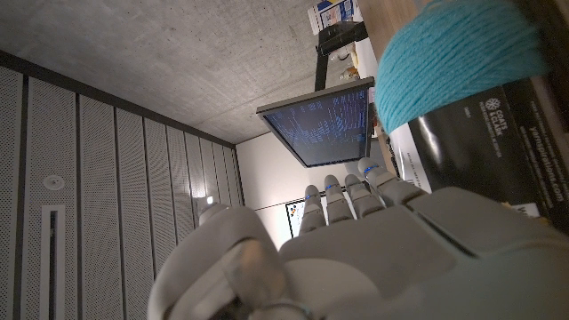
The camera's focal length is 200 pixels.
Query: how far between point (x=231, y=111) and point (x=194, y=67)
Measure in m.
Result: 0.58 metres
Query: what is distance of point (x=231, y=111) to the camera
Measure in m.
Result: 1.94 metres
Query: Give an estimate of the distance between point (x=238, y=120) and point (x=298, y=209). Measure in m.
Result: 1.10 metres
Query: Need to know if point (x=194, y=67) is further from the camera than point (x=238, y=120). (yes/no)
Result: No
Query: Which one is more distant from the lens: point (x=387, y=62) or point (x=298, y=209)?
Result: Point (x=298, y=209)
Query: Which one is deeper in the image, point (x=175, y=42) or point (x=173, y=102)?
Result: Point (x=173, y=102)
